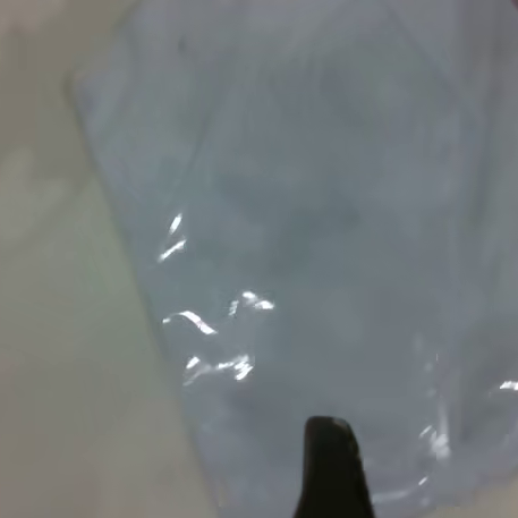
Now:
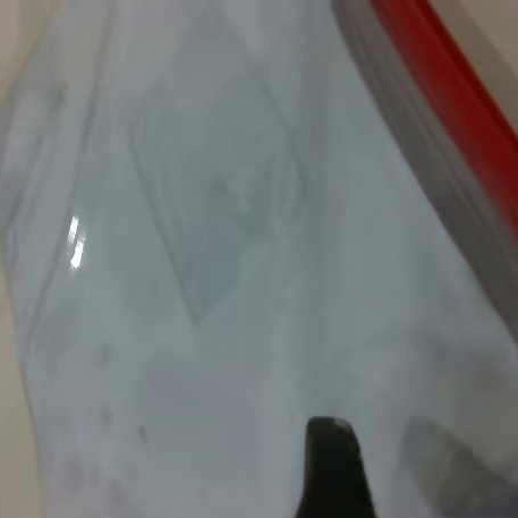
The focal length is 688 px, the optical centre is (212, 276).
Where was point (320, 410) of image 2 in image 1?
[461, 284]
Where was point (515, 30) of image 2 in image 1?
out of view
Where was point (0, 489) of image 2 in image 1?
[105, 377]
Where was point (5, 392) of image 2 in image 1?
[107, 297]
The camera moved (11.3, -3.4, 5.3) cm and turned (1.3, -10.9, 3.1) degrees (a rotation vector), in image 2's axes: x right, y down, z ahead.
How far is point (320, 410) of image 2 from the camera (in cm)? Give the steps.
Match in image 1: (461, 284)
Lens distortion: small
Corrected for the turn = (461, 284) rotated by (-1.3, 10.9, -3.1) degrees = (623, 283)
Shift in x = 623 - 320 = 303 px
Pixels from centre = 623 - 212 = 411 px
Depth = (focal length * move right - pixels from centre * move ahead) / shift = (688 * 11.3 - 411 * 5.3) / 303 = (7774.4 - 2178.3) / 303 = 5596.1 / 303 = 18.5 cm
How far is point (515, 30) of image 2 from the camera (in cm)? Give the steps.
Match in image 1: out of view, so can't triangulate
Estimated depth ≈ 14.6 cm
